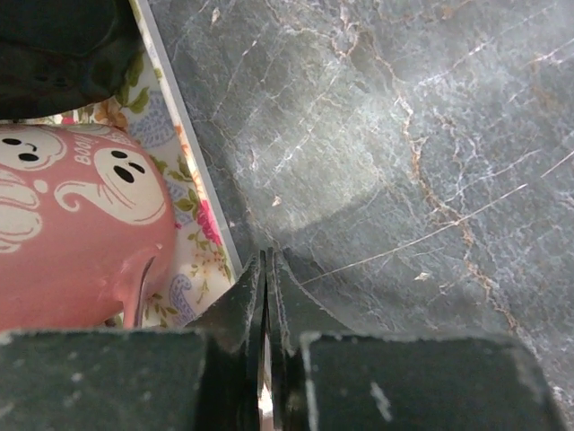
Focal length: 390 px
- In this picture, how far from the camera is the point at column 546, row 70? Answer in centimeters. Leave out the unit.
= 10.1
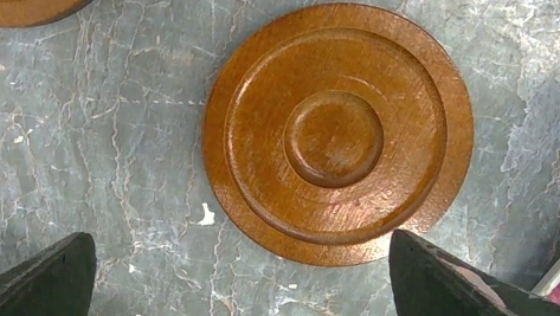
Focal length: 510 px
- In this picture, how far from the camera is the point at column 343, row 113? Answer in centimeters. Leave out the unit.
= 21.2
